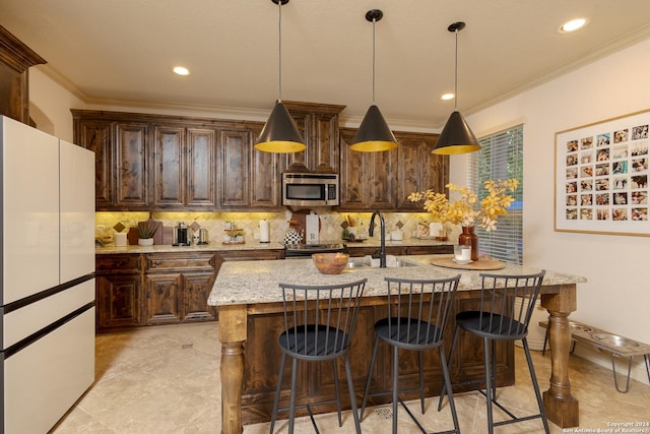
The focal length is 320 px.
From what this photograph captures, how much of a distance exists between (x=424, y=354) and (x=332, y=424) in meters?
0.80

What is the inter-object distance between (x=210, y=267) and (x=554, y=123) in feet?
13.6

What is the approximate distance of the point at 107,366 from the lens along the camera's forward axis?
294cm

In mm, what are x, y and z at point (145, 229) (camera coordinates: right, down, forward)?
(-2336, 159, 4230)

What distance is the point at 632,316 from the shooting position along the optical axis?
2691 millimetres

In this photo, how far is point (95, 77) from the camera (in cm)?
343

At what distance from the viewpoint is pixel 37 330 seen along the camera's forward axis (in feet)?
6.15

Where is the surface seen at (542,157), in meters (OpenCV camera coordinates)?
(2.34, -0.64, 3.49)

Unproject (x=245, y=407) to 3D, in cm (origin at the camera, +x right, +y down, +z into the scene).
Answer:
(-51, 122, 209)

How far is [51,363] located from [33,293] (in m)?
0.51

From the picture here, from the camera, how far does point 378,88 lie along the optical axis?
12.4 ft

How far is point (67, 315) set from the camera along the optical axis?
7.15 ft

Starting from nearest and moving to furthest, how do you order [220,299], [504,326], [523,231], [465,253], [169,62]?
1. [220,299]
2. [504,326]
3. [465,253]
4. [169,62]
5. [523,231]

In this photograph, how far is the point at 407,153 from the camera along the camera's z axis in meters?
4.95

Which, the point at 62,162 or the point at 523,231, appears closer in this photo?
the point at 62,162

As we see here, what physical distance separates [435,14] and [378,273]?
1.92 meters

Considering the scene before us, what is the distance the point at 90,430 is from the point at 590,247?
13.8 ft

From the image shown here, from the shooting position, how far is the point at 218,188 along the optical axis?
4.25 metres

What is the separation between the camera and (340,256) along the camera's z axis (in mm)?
2113

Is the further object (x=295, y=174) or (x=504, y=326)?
(x=295, y=174)

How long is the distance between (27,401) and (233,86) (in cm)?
318

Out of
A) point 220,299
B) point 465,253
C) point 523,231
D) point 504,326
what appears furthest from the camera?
point 523,231

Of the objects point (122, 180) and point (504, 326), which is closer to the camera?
point (504, 326)
